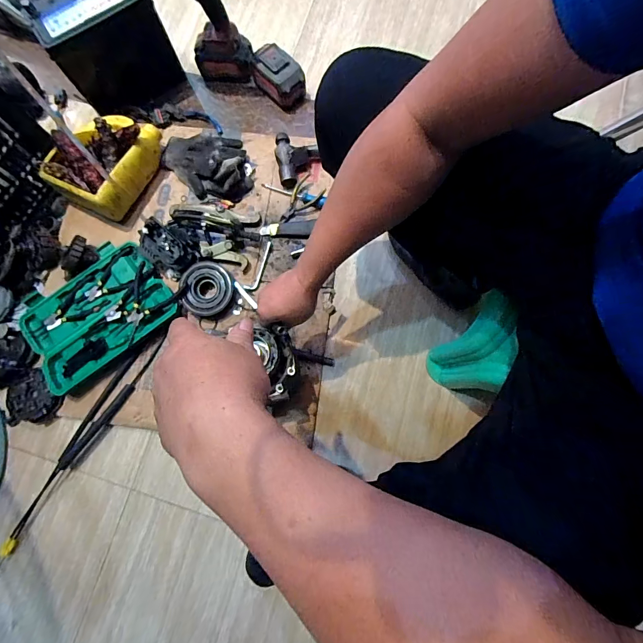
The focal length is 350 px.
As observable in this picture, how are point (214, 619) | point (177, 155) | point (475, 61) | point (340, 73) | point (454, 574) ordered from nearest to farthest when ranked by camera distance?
point (454, 574) < point (475, 61) < point (340, 73) < point (214, 619) < point (177, 155)

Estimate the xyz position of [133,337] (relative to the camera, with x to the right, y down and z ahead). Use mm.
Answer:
(-380, 32, 700)

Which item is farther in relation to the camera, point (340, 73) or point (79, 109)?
point (79, 109)

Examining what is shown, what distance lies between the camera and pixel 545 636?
0.146m

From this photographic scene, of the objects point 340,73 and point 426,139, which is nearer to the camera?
point 426,139

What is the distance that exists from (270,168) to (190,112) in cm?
25.5

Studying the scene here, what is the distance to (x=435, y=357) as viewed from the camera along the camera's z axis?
2.283 ft

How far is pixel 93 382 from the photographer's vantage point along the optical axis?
708mm

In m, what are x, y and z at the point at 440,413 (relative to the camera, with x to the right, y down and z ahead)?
(0.236, 0.183, 0.702)

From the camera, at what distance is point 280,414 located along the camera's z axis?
705mm

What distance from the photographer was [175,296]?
70.8cm

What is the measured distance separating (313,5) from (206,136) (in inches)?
20.11

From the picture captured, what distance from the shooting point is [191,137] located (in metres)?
0.799

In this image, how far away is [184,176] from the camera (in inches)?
31.44

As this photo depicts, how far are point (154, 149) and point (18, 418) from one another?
0.633m

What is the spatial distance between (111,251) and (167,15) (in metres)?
0.711

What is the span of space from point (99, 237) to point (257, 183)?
14.85 inches

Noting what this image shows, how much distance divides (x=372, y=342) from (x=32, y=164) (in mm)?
827

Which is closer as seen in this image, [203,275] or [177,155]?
[203,275]

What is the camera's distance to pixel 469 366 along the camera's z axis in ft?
1.956

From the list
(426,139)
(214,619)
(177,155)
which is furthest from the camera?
(177,155)

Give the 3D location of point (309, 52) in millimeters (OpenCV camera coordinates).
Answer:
(-32, -700, 894)

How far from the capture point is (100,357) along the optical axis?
0.704m
